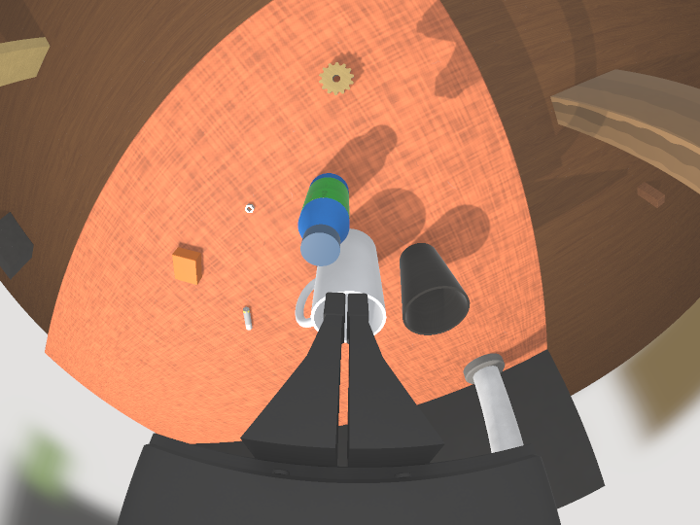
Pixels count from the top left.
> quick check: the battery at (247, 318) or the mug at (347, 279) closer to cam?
I'd say the mug.
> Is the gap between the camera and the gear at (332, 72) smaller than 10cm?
No
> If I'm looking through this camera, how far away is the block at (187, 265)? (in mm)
Close to 338mm.
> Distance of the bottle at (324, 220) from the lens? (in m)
It's about 0.216m away.
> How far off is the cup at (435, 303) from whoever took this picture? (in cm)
Close to 33.0cm.
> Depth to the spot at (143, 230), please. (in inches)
Around 12.8in.
